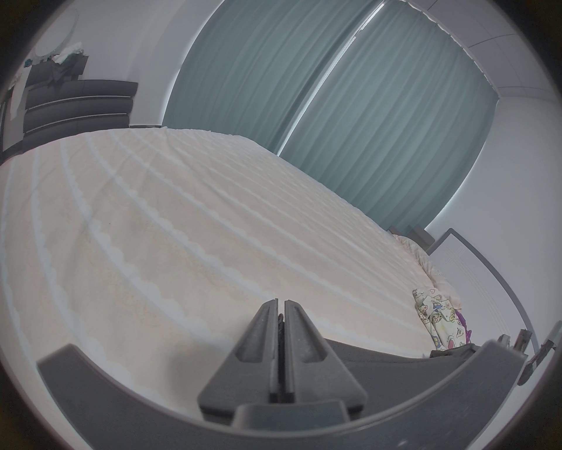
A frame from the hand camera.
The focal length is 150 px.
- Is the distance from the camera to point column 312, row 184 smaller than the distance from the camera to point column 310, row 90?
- yes
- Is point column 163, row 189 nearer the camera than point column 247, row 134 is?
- yes
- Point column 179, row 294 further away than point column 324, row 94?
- no
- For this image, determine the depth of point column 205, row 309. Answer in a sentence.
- Point column 205, row 309 lies at roughly 13 cm from the camera.
